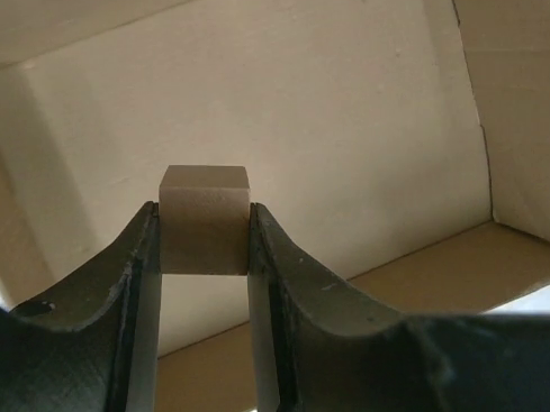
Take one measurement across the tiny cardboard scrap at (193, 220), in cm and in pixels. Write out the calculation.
True size ≈ 2.4 cm
Edges: (160, 220), (249, 220)
Size in pixels = 249 - 160 = 89 px
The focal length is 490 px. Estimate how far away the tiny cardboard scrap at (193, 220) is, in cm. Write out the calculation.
Distance = focal length * true size / size in pixels = 490 * 2.4 / 89 = 13.2 cm
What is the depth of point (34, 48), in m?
0.218
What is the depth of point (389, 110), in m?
0.264
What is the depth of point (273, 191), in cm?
26.4
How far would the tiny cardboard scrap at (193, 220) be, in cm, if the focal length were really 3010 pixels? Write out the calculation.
Distance = focal length * true size / size in pixels = 3010 * 2.4 / 89 = 81.2 cm
